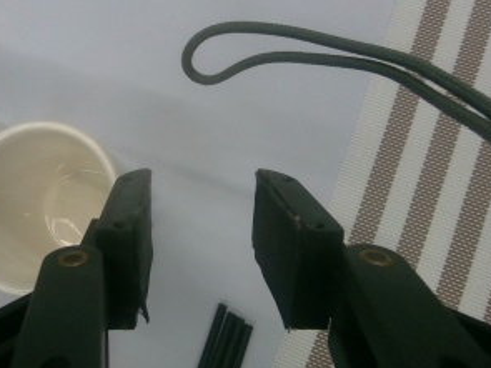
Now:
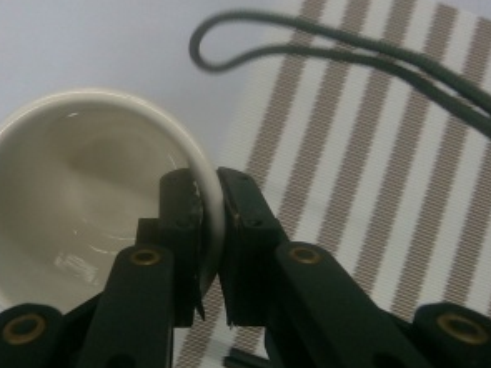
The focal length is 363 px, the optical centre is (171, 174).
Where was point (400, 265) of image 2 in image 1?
out of view
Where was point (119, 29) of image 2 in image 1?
[234, 51]
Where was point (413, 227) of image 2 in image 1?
out of view
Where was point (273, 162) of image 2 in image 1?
[395, 180]
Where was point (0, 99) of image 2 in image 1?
[123, 119]
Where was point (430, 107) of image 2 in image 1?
out of view
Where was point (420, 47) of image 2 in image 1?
out of view
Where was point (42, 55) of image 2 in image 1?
[161, 78]
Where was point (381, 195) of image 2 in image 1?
out of view
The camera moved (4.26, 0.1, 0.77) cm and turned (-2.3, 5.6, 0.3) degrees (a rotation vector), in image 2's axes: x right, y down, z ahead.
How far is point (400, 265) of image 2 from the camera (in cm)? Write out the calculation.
In image 1: out of view, so can't triangulate
Depth ~ 17.9 cm
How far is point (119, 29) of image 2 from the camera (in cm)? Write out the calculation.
In image 1: (234, 51)
Lens distortion: small
Without the rotation = (234, 51) rotated by (2.3, -5.6, -0.3) degrees = (198, 36)
Shift in x = 198 - 119 = 79 px
Pixels from centre = 198 - 171 = 27 px
Depth = (focal length * move right - pixels from centre * move ahead) / shift = (363 * 4.26 - 27 * 0.77) / 79 = (1546.38 - 20.79) / 79 = 1525.59 / 79 = 19.3 cm
